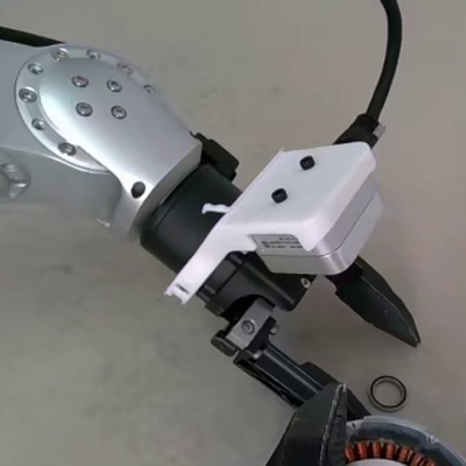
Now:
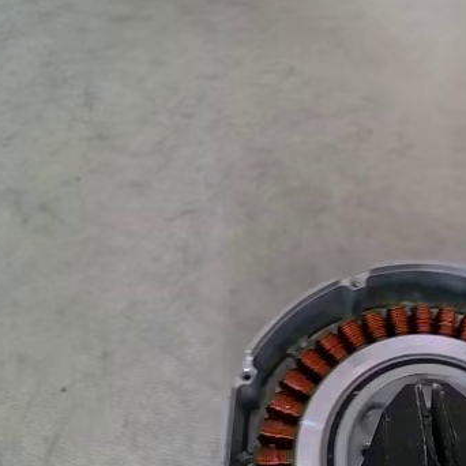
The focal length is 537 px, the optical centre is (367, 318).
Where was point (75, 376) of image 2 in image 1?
[184, 454]
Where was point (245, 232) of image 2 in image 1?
hidden
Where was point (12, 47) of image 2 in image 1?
hidden
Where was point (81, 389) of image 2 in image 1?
[187, 462]
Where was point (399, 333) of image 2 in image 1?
[375, 456]
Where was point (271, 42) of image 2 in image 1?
hidden
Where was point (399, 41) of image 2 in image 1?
[408, 265]
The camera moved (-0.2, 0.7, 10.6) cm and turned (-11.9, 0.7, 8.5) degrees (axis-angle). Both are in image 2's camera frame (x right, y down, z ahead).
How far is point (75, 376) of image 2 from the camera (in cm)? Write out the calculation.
Same point in image 1: (184, 454)
Lens distortion: small
Corrected for the turn = (184, 454) rotated by (11.9, -0.7, -8.5) degrees = (197, 365)
Disparity in x = 197 - 75 = 122 px
Pixels from centre = 197 - 367 = -170 px
Depth = (focal length * move right - pixels from centre * move ahead) / disparity = (537 * (-0.2) - (-170) * 10.6) / 122 = (-107.4 - (-1802)) / 122 = 1694.6 / 122 = 13.9 cm
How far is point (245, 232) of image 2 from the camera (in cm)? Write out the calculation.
Same point in image 1: hidden, so can't triangulate
Estimated depth ≈ 16.4 cm
